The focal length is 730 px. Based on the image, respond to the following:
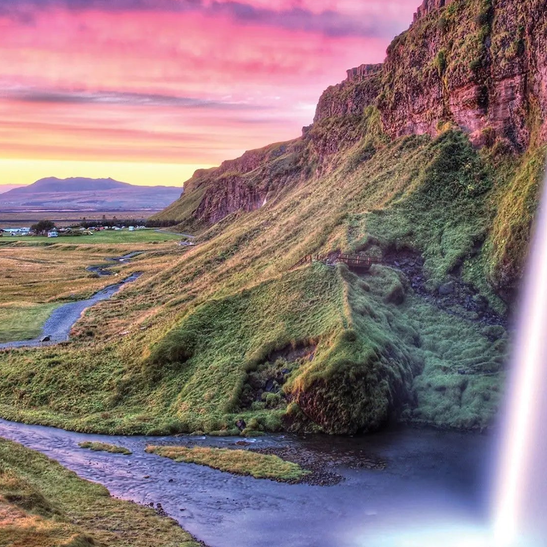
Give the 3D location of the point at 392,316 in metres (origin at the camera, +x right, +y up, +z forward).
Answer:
(7.91, -2.68, 48.27)

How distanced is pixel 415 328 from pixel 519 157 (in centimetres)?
1983

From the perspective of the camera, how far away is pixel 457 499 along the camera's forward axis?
31.4 m

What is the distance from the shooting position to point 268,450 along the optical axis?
125 ft

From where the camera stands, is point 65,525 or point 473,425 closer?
point 65,525

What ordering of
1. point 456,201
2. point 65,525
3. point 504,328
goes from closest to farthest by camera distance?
point 65,525, point 504,328, point 456,201

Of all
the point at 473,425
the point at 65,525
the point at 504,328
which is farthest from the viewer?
the point at 504,328

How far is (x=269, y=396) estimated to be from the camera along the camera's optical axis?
4321 centimetres

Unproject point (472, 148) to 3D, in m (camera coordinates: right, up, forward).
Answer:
(18.55, 11.52, 65.15)

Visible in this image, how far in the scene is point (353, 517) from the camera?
29811 mm

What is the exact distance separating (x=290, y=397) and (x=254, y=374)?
355cm

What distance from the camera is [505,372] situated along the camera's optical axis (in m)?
43.1

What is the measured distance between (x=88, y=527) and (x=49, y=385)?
71.3ft

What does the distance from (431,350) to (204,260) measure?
125ft

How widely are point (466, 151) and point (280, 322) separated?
2913 cm

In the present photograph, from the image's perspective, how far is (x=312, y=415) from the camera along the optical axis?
40662 millimetres

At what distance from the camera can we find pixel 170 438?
41.3 meters

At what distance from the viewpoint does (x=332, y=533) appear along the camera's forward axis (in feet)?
93.0

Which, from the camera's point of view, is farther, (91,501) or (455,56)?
(455,56)

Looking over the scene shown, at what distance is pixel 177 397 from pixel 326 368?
9.93m

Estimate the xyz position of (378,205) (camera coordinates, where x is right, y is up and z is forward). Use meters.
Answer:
(9.70, 6.24, 65.54)

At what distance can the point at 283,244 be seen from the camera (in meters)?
69.6

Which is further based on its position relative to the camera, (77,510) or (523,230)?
(523,230)
